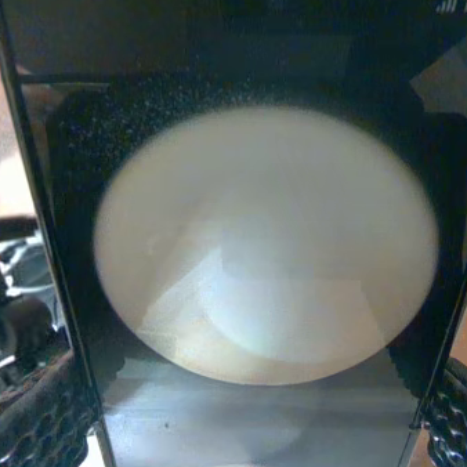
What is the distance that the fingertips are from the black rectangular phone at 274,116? Looks like 5.8 cm.
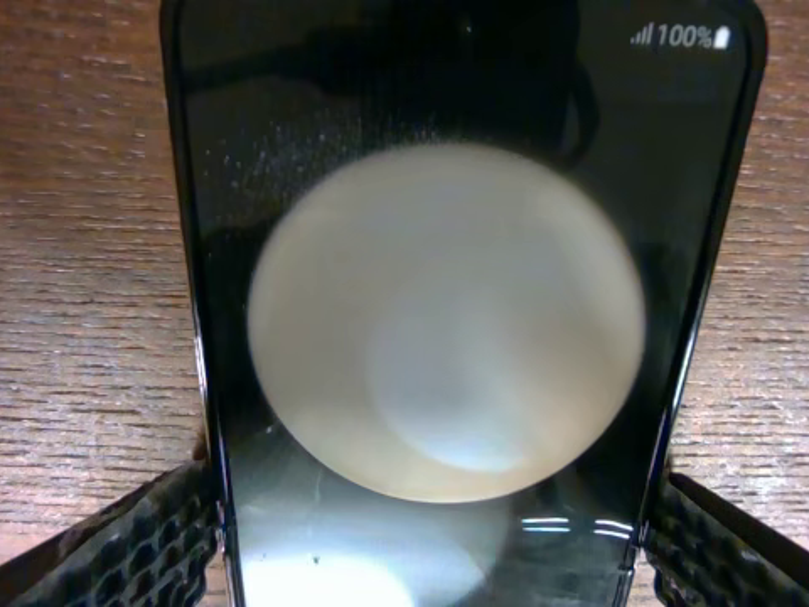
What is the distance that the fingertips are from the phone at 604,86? Looks like 7.0 cm.
